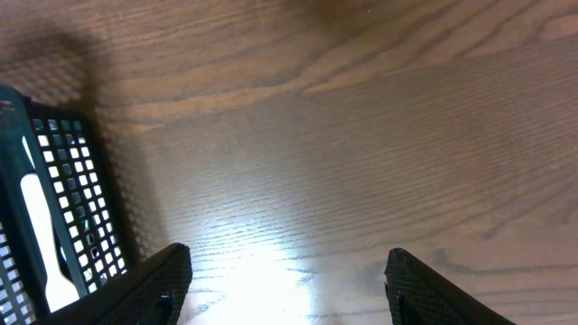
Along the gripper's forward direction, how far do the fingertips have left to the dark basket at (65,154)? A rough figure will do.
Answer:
Something like 6 in.
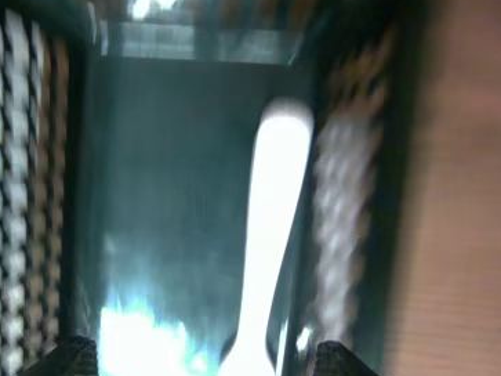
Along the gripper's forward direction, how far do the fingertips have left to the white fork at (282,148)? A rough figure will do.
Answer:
Something like 5 in.
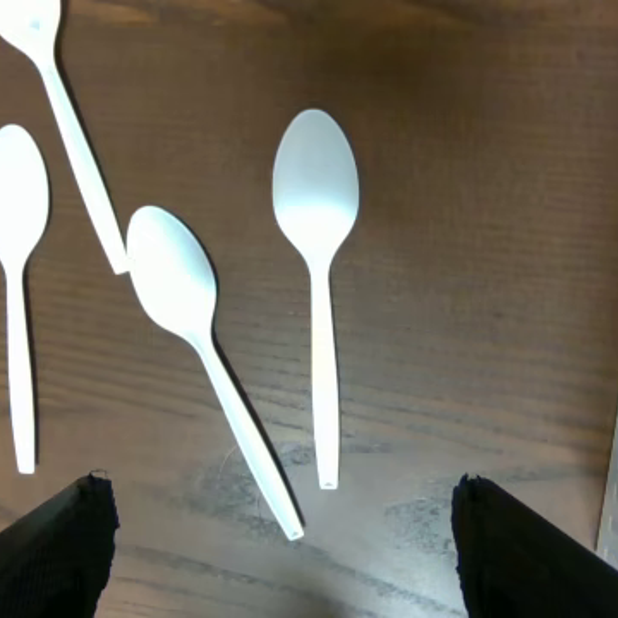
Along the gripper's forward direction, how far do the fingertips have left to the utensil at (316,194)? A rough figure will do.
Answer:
Something like 7 in.
